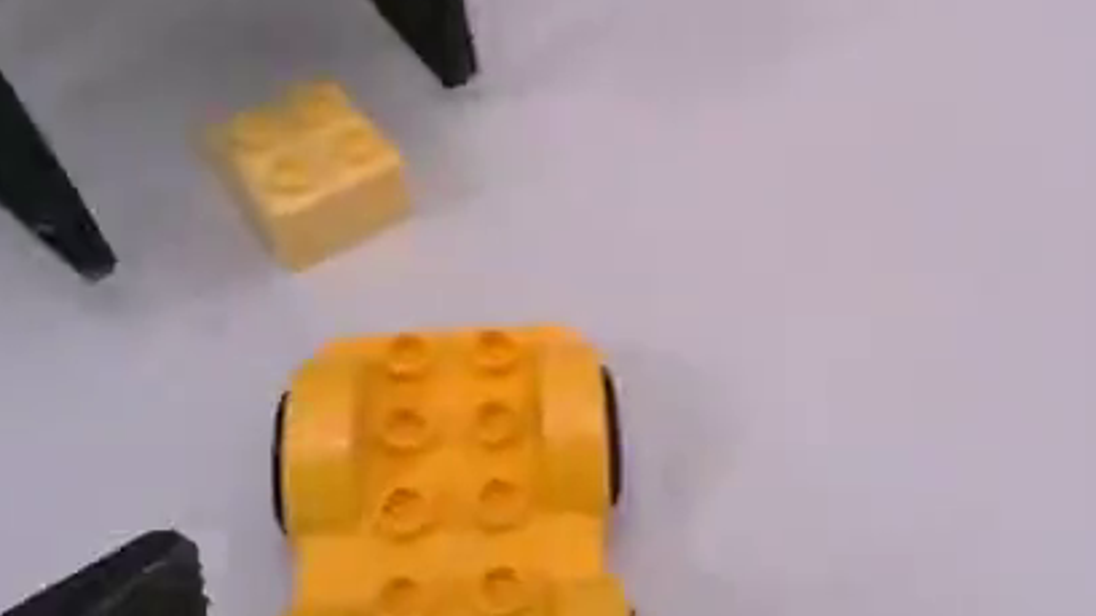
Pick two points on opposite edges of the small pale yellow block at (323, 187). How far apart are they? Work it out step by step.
True size: about 3.8 cm
Edges: (275, 105), (356, 243)
Size in pixels = sqrt((356 - 275)^2 + (243 - 105)^2) = 160 px
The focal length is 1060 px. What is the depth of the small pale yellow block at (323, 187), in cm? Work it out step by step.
Distance = focal length * true size / size in pixels = 1060 * 3.8 / 160 = 25.2 cm
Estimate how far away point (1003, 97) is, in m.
0.311
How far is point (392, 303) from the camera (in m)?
0.237
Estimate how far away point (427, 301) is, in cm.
23.9
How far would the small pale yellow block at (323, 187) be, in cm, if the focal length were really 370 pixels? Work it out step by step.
Distance = focal length * true size / size in pixels = 370 * 3.8 / 160 = 8.8 cm
